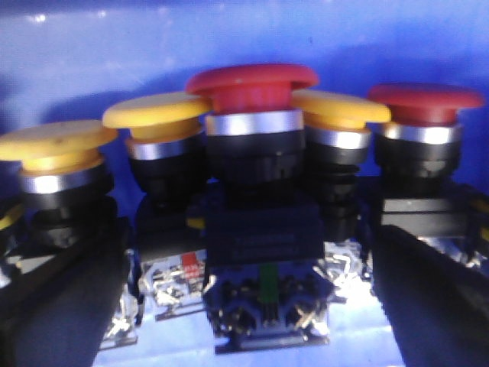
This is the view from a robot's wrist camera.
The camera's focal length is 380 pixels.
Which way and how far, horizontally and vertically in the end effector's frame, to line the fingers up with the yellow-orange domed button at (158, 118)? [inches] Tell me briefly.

Go 1.0 in to the left and 1.9 in up.

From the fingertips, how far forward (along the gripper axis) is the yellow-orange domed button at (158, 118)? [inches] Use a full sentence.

The fingertips would draw level with the yellow-orange domed button at (158, 118) after a forward move of 0.4 in.

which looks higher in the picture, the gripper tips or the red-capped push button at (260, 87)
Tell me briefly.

The red-capped push button at (260, 87) is higher in the picture.

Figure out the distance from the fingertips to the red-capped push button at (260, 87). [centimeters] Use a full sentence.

Measured at the fingertips, my distance to the red-capped push button at (260, 87) is 5.8 cm.

